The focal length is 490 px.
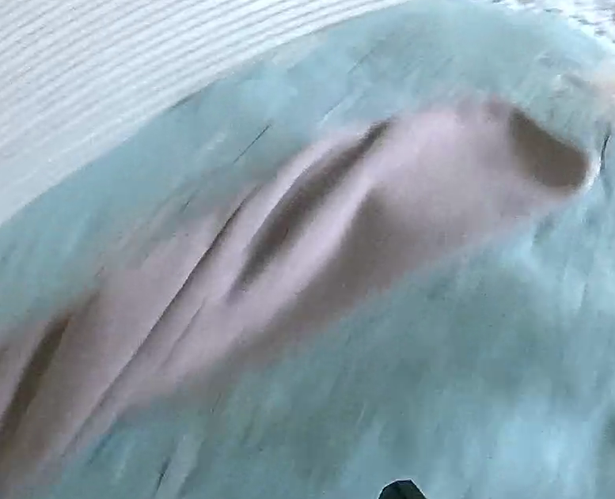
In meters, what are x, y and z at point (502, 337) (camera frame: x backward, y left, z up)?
(-0.232, -0.100, -0.039)

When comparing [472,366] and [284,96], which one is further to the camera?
[284,96]

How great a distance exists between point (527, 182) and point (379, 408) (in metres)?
0.183

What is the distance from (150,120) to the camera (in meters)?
0.504

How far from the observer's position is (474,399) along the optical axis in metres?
0.215

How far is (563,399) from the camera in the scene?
20.6 cm

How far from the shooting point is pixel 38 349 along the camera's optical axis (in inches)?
12.36

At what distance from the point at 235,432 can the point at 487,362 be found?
0.436 ft

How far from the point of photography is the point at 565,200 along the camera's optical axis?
287 millimetres

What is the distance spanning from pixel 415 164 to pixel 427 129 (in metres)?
0.043

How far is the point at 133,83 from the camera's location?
48.4cm

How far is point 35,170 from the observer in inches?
18.00

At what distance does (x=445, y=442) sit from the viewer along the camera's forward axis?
0.206 metres

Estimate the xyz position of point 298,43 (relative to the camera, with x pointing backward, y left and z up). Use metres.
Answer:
(-0.543, -0.002, 0.243)

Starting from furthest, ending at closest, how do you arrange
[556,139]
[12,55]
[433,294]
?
[12,55] → [556,139] → [433,294]

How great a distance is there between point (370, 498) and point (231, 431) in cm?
8.1

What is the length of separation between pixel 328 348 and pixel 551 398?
4.70 inches

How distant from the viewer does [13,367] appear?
1.008 feet

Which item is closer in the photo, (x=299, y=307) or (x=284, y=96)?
(x=299, y=307)

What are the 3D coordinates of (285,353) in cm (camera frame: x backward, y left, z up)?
(-26.1, 1.2, -5.6)

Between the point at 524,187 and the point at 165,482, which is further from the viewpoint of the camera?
the point at 524,187

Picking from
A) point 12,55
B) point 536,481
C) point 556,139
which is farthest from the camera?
point 12,55

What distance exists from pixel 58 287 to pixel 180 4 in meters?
0.339
